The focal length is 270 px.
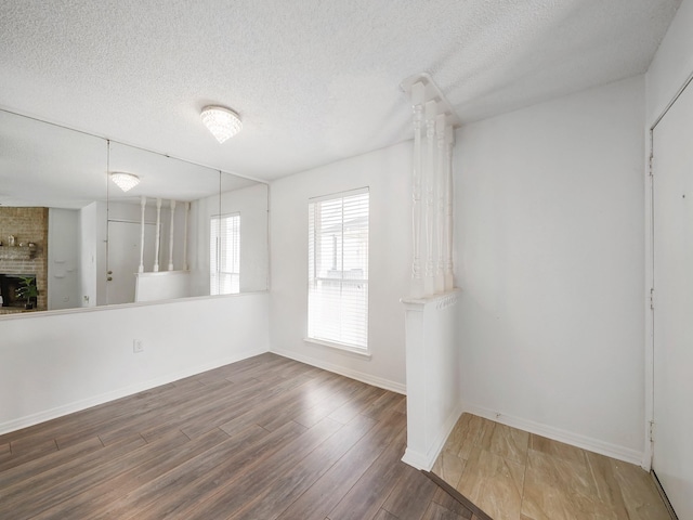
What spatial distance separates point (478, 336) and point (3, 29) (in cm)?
359

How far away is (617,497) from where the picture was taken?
1.51m

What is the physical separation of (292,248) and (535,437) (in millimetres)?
3113

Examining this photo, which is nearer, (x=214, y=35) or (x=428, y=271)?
(x=214, y=35)

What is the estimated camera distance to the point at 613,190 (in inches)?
73.2

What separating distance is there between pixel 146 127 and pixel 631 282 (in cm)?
396

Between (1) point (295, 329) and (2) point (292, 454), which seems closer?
(2) point (292, 454)

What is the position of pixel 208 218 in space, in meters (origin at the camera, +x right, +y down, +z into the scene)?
(-1.76, -0.53, 3.47)

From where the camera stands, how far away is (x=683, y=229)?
1.32 meters

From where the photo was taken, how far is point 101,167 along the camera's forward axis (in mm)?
2656

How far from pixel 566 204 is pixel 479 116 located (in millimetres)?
995

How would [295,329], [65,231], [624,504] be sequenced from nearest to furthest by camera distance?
[624,504]
[65,231]
[295,329]

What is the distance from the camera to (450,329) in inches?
89.8

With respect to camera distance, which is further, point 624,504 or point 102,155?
point 102,155

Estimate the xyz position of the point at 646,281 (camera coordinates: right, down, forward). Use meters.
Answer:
(1.90, 0.13, 1.73)

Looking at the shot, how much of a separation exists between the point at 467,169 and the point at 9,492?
3.79m

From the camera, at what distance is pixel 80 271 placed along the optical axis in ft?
8.29

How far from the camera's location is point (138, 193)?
114 inches

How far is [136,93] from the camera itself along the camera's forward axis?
6.44 feet

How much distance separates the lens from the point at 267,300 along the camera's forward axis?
4.09m

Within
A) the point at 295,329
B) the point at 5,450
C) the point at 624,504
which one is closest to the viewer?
the point at 624,504

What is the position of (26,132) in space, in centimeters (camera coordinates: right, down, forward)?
(-260, -103, 221)

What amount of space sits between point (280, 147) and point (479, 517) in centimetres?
324
